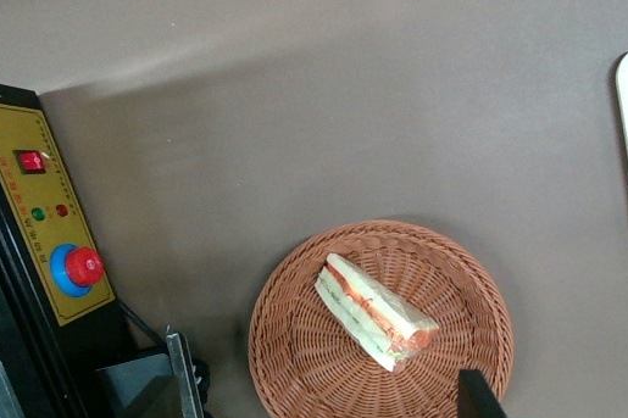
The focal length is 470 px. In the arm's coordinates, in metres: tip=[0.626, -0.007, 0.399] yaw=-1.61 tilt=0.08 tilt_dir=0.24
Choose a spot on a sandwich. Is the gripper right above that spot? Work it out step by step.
Sandwich: at (372, 312)
Going straight down, the gripper lands at: (380, 239)
Offset right in the picture ~ -0.006 m
Offset up in the picture ~ -0.064 m
Picture right, in the arm's axes = (cos(yaw), sin(yaw)) = (cos(-1.61), sin(-1.61)) = (-0.039, -0.999)
Picture up, in the arm's axes = (-sin(yaw), cos(yaw)) = (0.999, -0.039)
Move = offset right * picture right + offset up * picture up = -0.006 * (-0.039, -0.999) + (-0.064) * (0.999, -0.039) = (-0.064, 0.008) m
New position = tip + move = (0.626, -0.007) + (-0.064, 0.008) = (0.562, 0.001) m
Length of the move = sqrt((-0.064)**2 + 0.008**2) = 0.064 m
Lined up (within 0.02 m)? 0.064 >= 0.02, so no
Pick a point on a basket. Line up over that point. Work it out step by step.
Basket: at (298, 385)
Going straight down, the gripper lands at: (380, 239)
Offset right in the picture ~ -0.100 m
Offset up in the picture ~ -0.178 m
Picture right, in the arm's axes = (cos(yaw), sin(yaw)) = (cos(-1.61), sin(-1.61)) = (-0.039, -0.999)
Picture up, in the arm's axes = (-sin(yaw), cos(yaw)) = (0.999, -0.039)
Move = offset right * picture right + offset up * picture up = -0.100 * (-0.039, -0.999) + (-0.178) * (0.999, -0.039) = (-0.174, 0.107) m
New position = tip + move = (0.626, -0.007) + (-0.174, 0.107) = (0.452, 0.100) m
Length of the move = sqrt((-0.174)**2 + 0.107**2) = 0.204 m
Lined up before the move (within 0.02 m)? 0.204 >= 0.02, so no
